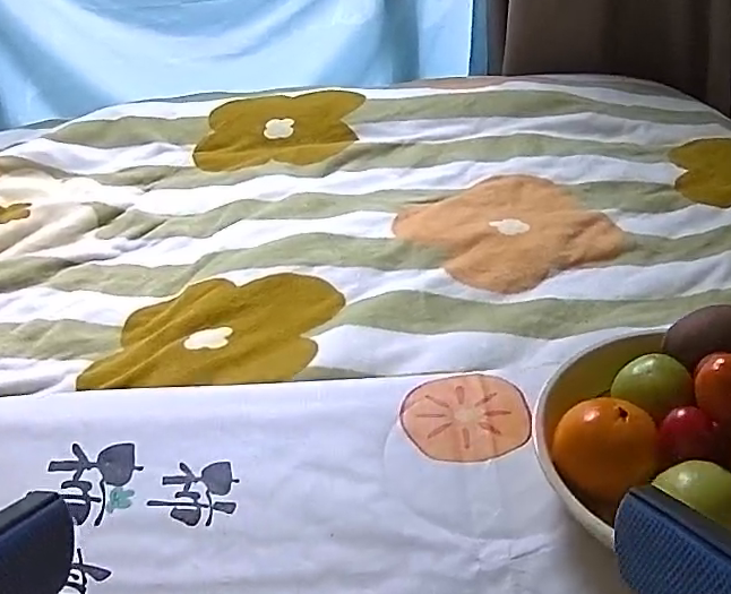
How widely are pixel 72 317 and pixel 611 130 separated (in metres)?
0.86

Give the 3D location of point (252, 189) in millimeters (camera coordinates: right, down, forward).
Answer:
(-162, -155, 1208)

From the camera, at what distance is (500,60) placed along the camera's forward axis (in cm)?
167.2

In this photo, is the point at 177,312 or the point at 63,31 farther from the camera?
the point at 63,31

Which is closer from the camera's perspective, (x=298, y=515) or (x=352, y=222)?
(x=298, y=515)

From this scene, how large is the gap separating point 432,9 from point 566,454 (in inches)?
57.58

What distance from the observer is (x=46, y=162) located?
51.35 inches

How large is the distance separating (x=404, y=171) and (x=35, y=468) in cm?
82.8

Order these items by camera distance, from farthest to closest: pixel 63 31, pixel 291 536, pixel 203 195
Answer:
1. pixel 63 31
2. pixel 203 195
3. pixel 291 536

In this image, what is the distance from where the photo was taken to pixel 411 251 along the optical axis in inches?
40.79

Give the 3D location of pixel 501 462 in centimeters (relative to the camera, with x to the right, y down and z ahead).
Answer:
(8.1, 9.8, 48.9)

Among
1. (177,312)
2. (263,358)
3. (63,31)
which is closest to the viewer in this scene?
(263,358)

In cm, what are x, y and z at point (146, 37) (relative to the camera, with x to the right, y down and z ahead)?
(-45.6, -54.4, 167.0)

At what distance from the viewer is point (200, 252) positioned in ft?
3.56

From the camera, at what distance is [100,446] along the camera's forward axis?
1.692 feet

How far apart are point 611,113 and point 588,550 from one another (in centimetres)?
106.3

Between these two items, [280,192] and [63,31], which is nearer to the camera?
[280,192]

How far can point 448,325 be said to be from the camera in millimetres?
906

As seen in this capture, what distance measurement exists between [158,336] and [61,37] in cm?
102.1

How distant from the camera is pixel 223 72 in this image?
1727 millimetres

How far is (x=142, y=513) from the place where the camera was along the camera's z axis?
468mm

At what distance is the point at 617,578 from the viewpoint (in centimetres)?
41.0

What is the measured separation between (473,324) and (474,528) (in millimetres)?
477
